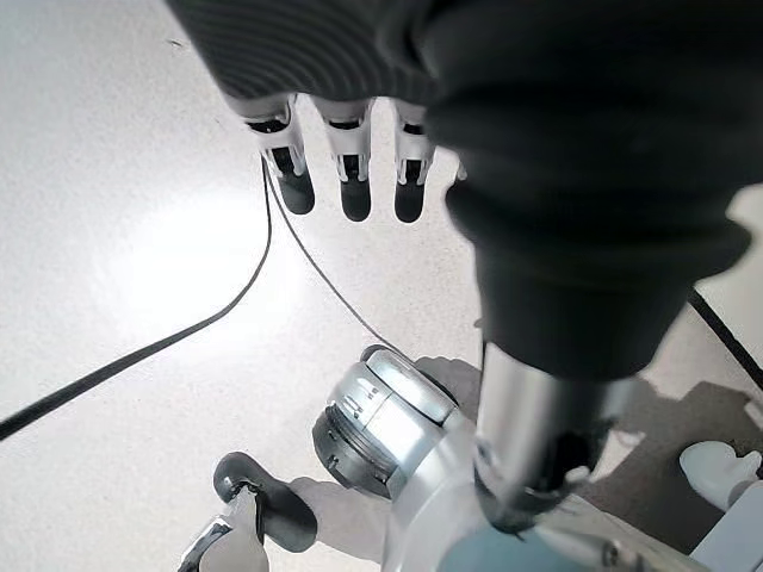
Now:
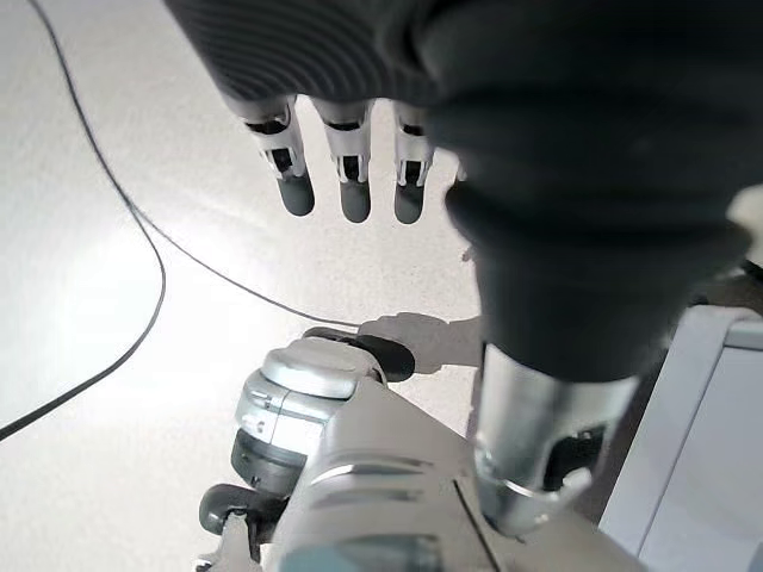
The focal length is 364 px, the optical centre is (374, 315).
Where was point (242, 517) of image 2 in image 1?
[253, 495]
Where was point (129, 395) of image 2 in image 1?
[202, 338]
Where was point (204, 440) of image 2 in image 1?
[246, 405]
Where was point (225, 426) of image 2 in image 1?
[269, 401]
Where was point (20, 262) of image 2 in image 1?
[167, 194]
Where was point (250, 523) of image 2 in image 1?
[258, 502]
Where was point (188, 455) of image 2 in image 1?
[227, 414]
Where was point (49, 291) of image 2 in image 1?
[179, 225]
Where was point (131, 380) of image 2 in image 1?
[210, 327]
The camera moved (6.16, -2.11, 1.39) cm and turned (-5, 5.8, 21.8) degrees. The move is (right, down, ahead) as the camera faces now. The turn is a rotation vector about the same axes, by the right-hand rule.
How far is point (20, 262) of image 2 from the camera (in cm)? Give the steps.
Same point in image 1: (167, 194)
Lens distortion: too large to triangulate
Depth by eye ≈ 57.9 cm
